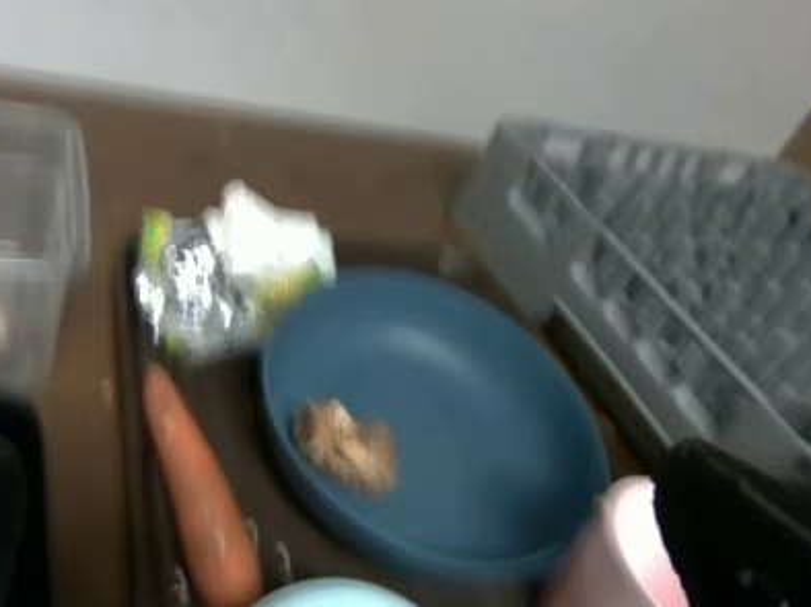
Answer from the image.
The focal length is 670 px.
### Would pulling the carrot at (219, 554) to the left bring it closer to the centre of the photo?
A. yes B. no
B. no

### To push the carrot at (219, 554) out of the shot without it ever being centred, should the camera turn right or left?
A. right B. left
A. right

